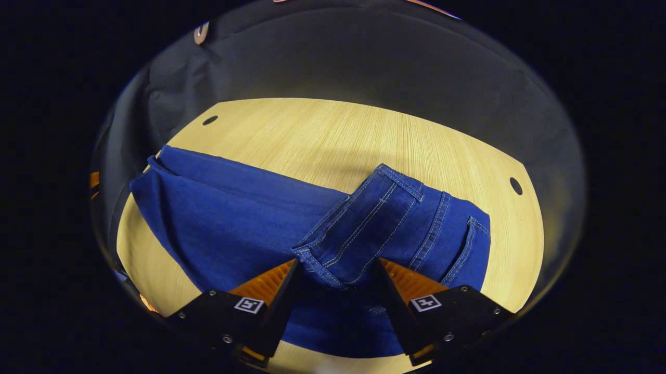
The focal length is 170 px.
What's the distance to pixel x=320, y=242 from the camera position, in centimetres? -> Depth: 14.3 cm.
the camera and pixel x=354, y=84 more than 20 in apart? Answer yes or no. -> No
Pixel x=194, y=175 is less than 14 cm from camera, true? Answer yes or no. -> No
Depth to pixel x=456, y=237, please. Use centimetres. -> I'd estimate 14.0 cm.
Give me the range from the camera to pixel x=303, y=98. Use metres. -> Its depth is about 0.358 m.
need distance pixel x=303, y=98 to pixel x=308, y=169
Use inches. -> Roughly 11.0 in.
